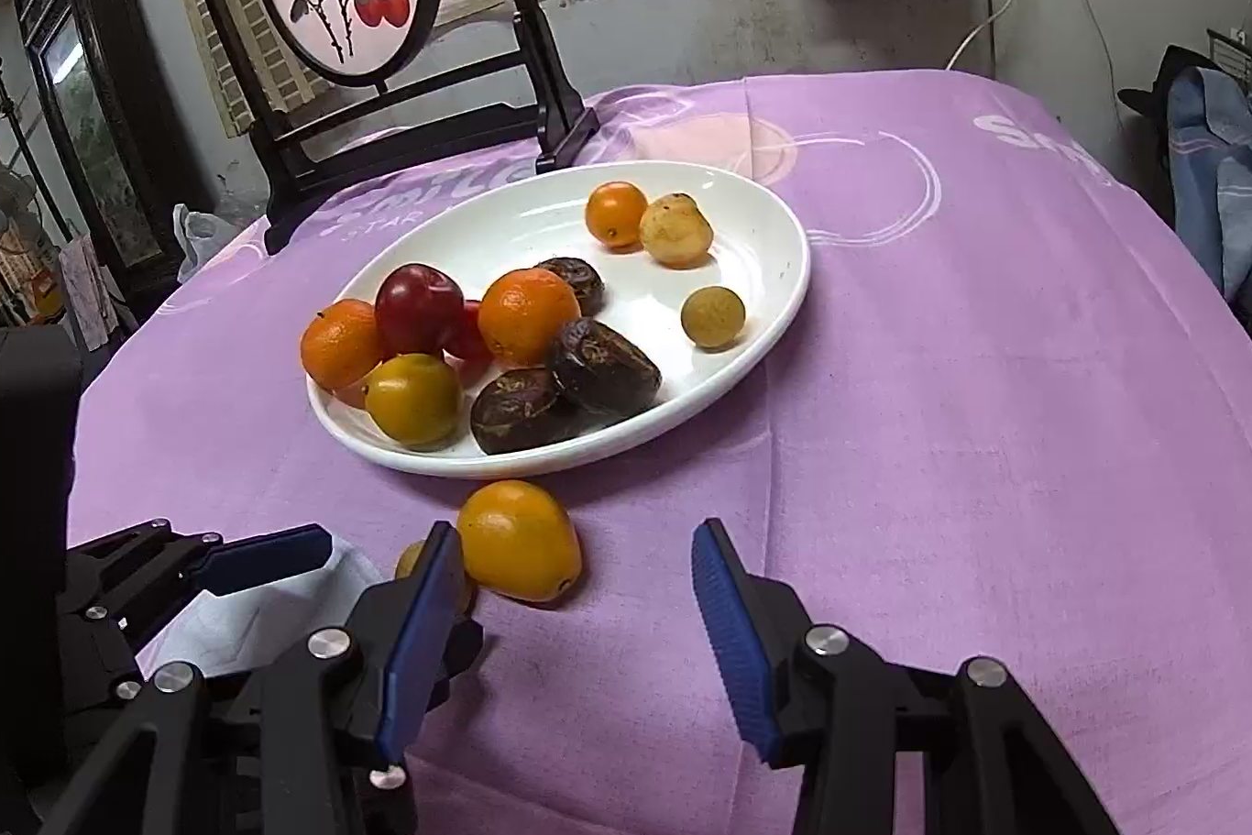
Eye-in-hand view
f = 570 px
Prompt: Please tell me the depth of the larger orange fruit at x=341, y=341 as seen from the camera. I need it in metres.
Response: 0.235 metres

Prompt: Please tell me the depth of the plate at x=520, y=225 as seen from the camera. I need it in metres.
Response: 0.360 metres

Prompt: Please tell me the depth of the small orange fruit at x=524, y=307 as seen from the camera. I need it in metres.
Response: 0.229 metres

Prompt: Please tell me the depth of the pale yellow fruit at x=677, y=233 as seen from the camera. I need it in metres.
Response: 0.276 metres

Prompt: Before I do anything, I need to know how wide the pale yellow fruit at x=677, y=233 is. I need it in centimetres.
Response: 3.4 centimetres

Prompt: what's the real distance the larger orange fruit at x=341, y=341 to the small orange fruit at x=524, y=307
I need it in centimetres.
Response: 8.5 centimetres

